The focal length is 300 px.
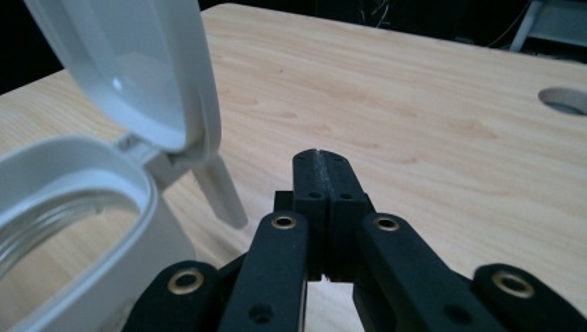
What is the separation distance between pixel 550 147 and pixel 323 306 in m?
0.225

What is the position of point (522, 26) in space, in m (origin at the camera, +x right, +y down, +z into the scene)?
(0.977, -0.591, 1.271)

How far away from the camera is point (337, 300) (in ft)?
0.555

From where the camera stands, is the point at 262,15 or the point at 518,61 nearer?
the point at 518,61

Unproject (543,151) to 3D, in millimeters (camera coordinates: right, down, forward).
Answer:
(200, -11, 238)

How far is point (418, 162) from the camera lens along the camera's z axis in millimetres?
238

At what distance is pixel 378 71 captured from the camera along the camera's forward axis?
342 mm

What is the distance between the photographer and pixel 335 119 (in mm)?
285

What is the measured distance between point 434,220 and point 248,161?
0.148m

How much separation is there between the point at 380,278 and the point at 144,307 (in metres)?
0.045

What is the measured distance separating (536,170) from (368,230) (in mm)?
228

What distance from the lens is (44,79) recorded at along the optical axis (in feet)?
1.276

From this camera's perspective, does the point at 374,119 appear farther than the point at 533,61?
No

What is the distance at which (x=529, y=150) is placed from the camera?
0.240 m

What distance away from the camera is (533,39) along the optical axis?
1.317 metres

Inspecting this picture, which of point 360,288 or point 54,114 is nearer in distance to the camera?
point 360,288

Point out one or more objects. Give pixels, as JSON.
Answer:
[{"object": "raised lid", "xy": [137, 68]}]

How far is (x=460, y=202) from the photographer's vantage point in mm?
209
